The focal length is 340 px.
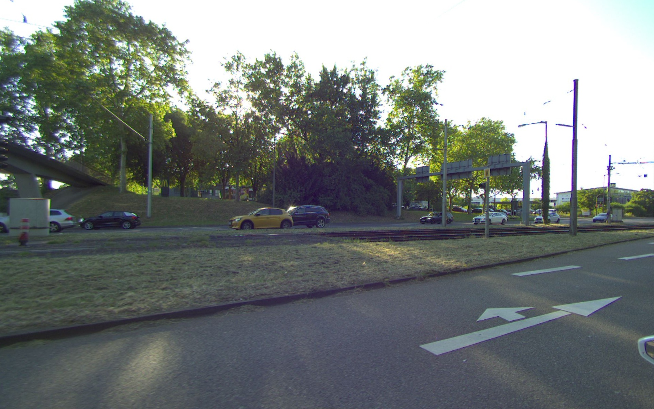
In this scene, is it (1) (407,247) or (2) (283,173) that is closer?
(1) (407,247)

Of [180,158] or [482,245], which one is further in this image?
[180,158]

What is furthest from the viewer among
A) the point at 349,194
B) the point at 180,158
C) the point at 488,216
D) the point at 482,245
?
the point at 180,158

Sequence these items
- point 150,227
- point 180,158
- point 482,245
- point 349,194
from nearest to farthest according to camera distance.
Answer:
point 482,245 < point 150,227 < point 349,194 < point 180,158

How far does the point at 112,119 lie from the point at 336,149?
26.7 metres

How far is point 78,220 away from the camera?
2216 cm

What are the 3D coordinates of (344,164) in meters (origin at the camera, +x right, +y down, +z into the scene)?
(2.16, -5.86, 48.43)

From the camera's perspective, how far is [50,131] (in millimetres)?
43737

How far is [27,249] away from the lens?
981 centimetres

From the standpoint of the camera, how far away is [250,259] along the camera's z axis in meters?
8.48

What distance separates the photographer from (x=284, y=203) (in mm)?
40113

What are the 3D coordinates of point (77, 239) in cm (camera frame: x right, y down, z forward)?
(-989, 123, 1318)

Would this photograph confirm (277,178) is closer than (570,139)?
No

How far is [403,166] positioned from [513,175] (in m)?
27.6

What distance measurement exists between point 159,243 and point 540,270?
1201cm

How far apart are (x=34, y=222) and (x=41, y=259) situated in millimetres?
6396

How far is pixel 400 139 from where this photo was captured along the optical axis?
46.4 metres

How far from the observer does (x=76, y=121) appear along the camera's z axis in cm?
4187

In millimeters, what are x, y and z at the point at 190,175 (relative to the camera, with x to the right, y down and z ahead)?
(-28072, -6221, 67910)

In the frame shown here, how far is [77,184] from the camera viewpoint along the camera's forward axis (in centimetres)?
3765

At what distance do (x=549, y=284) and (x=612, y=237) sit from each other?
45.4 feet

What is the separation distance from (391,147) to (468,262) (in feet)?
130

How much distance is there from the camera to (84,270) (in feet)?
22.6
